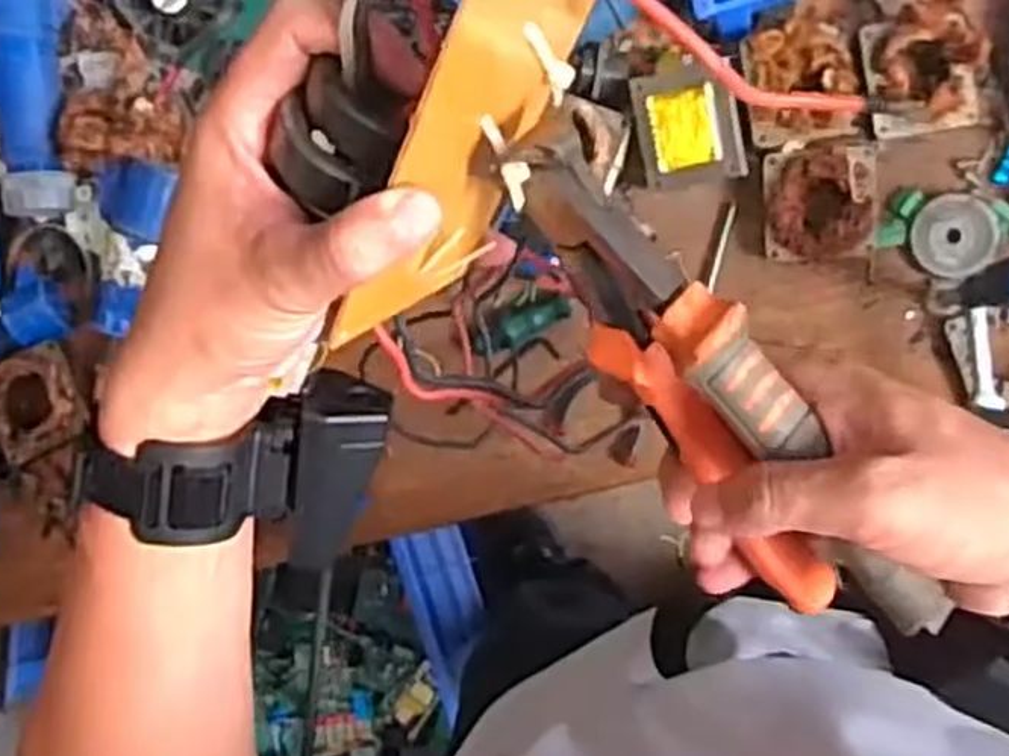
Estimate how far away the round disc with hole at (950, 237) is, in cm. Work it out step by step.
Opposite edges: (908, 236), (1003, 236)
Actual size ~ 7.1 cm
Size in pixels = 1003 - 908 = 95 px
Focal length ~ 1100 px
Depth = focal length * actual size / size in pixels = 1100 * 7.1 / 95 = 82.2 cm
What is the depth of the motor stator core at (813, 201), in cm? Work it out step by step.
Opposite edges: (820, 140), (820, 261)
Actual size ~ 9.0 cm
Size in pixels = 261 - 140 = 121 px
Depth = focal length * actual size / size in pixels = 1100 * 9.0 / 121 = 81.8 cm
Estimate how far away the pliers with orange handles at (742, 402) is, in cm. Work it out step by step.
Opposite edges: (514, 153), (953, 607)
Actual size ~ 19.8 cm
Size in pixels = sqrt((953 - 514)**2 + (607 - 153)**2) = 632 px
Depth = focal length * actual size / size in pixels = 1100 * 19.8 / 632 = 34.5 cm
